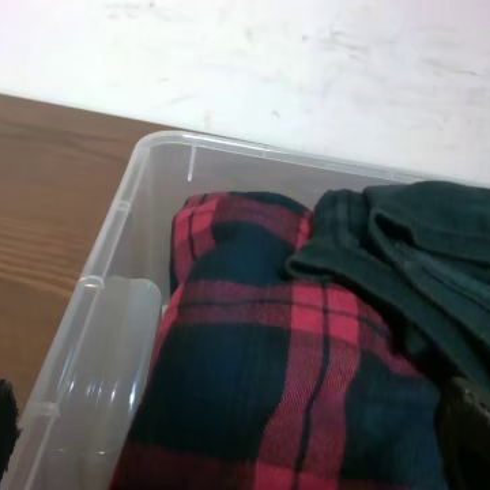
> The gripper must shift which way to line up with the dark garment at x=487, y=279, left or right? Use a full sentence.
To center on the dark garment at x=487, y=279, the arm must translate right.
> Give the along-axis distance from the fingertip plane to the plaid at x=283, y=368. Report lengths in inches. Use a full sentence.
The plaid at x=283, y=368 lies ahead of the gripper tips, along the gripper axis, by 2 in.
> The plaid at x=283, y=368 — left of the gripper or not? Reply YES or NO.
NO.
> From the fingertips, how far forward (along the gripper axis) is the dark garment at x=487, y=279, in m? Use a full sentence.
The forward distance from the fingertips along the gripper's pointing direction to the dark garment at x=487, y=279 is 0.07 m.
